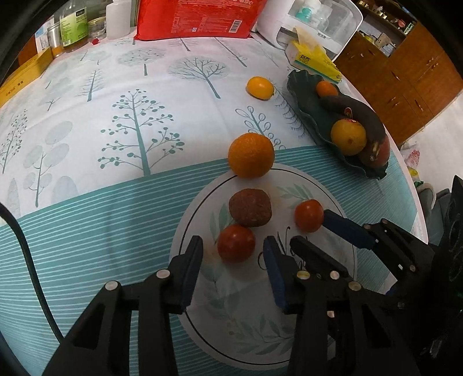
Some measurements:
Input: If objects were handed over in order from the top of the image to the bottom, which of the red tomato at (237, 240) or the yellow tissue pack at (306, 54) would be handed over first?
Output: The yellow tissue pack
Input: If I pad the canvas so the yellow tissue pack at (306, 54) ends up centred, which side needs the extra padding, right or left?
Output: Right
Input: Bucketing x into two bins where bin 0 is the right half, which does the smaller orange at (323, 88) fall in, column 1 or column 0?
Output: Column 0
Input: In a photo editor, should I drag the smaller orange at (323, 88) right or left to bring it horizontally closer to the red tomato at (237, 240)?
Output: Left
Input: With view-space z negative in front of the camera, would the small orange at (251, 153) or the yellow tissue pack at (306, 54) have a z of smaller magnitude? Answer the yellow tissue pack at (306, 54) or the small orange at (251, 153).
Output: The small orange
